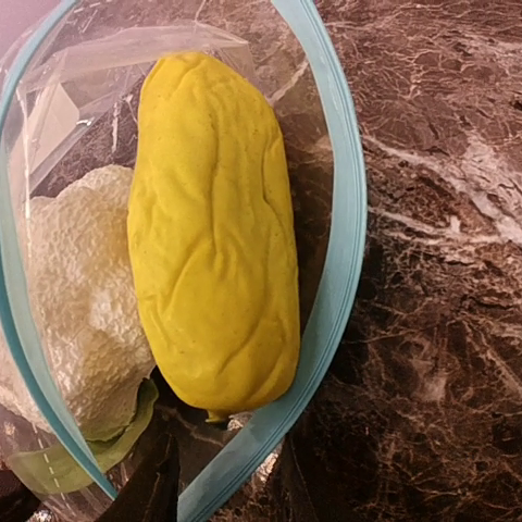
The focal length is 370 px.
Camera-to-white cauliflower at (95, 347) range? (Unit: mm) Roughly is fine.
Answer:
The depth is 108 millimeters.
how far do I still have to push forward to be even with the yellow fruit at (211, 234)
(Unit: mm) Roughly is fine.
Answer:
Something like 21 millimeters.
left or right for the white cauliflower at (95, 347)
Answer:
Looks like left.
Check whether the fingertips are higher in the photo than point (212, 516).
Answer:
Yes.
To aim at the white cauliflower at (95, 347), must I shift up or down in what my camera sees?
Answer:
It's up.
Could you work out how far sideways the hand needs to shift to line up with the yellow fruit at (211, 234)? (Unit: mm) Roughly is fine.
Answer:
From here, 5 millimeters left.
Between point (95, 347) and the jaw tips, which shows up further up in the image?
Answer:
In the image, point (95, 347) appears further up.
